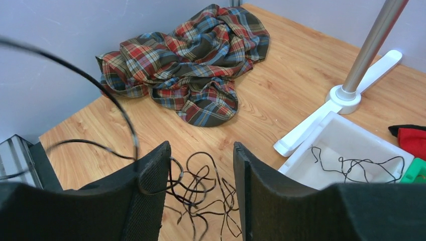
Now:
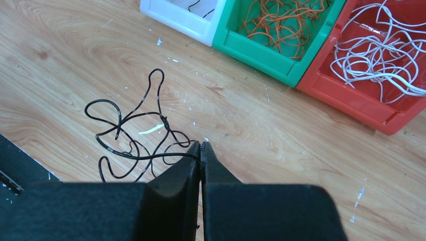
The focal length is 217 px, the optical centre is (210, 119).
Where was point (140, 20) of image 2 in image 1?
hidden
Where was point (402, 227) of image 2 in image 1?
out of view
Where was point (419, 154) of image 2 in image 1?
out of view
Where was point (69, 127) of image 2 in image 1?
out of view
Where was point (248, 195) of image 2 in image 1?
on the gripper
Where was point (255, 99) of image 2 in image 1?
out of view
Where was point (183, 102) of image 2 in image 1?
out of view
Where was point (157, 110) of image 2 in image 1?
out of view
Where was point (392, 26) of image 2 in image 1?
out of view
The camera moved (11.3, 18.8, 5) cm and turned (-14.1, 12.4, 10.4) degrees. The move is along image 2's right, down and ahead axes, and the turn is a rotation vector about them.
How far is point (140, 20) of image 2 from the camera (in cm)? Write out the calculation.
In image 1: hidden, so can't triangulate
Depth by eye: about 33.9 cm
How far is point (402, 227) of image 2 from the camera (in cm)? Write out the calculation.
In image 1: out of view, so can't triangulate
Depth by eye: about 23.7 cm
